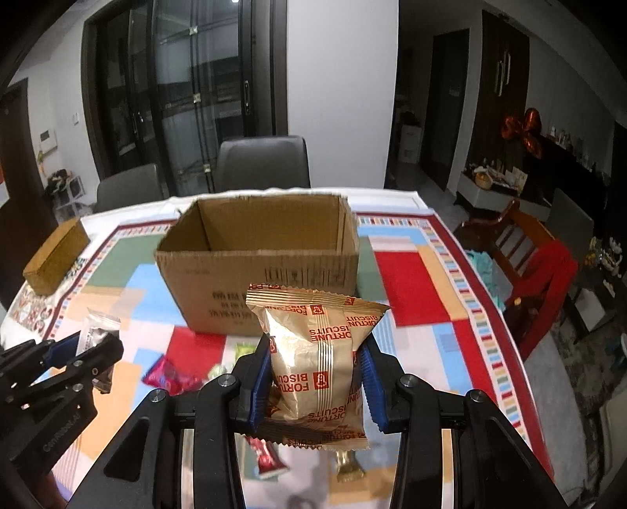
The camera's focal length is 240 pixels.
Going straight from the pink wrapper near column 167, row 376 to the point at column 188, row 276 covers 5.4 in.
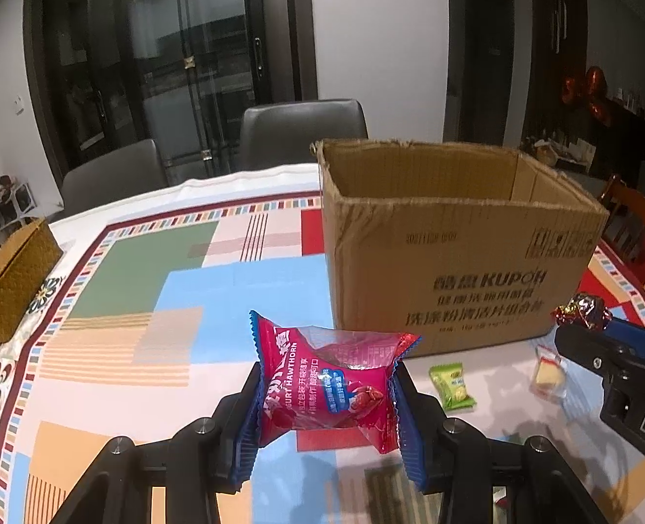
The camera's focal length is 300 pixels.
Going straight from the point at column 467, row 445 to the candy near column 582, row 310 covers 4.4 in.
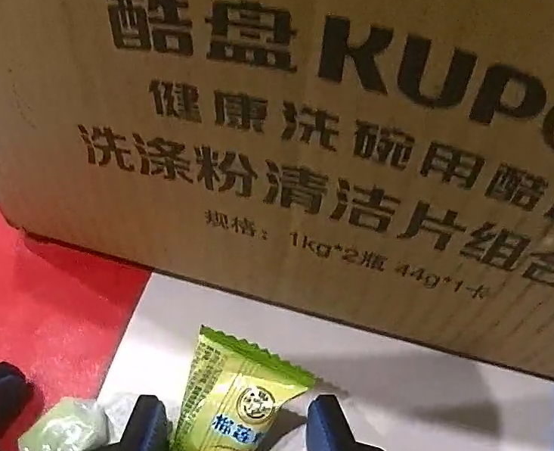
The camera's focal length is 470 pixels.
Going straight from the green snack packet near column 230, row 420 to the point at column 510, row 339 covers 3.2 in.
